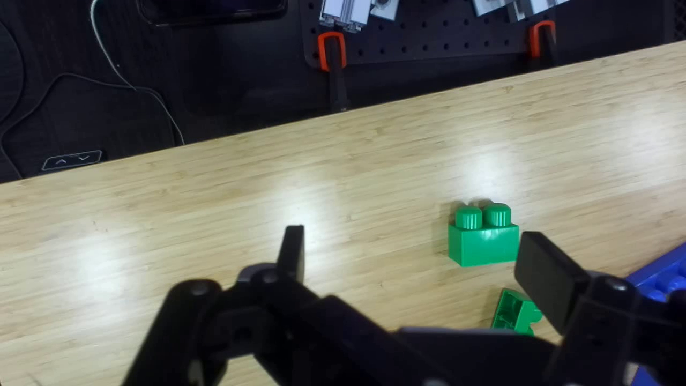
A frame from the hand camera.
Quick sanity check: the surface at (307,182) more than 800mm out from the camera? nope
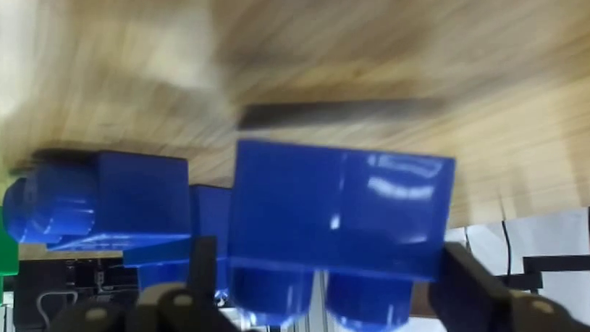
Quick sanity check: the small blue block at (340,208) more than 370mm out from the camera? nope
